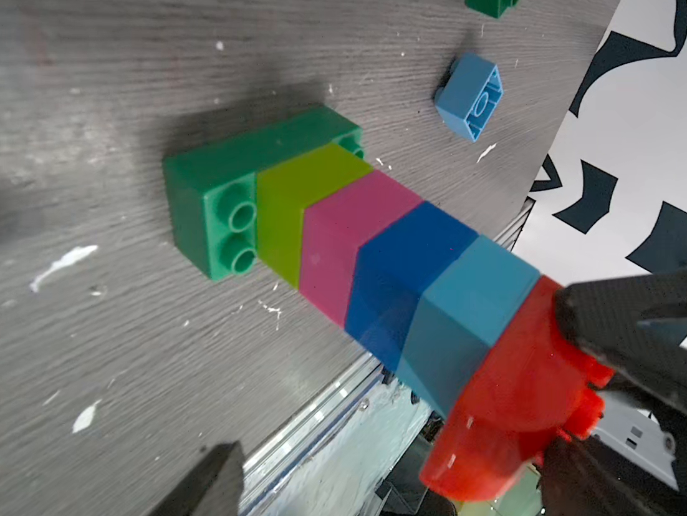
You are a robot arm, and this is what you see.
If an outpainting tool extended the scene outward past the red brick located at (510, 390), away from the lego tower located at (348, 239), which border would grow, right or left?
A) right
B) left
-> A)
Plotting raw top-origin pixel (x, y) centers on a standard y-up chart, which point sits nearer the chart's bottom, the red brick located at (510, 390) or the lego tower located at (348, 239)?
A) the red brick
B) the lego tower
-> B)
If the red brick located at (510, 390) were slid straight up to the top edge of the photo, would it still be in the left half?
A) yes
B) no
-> B)
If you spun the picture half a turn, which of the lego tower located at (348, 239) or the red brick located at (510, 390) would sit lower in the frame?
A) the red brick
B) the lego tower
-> B)
